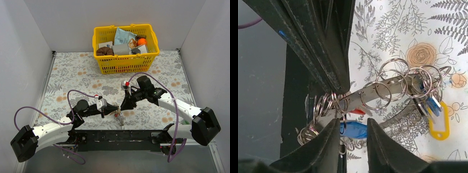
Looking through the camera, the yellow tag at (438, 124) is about 0.261 m away.
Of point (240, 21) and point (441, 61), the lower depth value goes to point (441, 61).
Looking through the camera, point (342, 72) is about 0.139 m away.
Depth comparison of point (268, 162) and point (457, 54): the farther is point (268, 162).
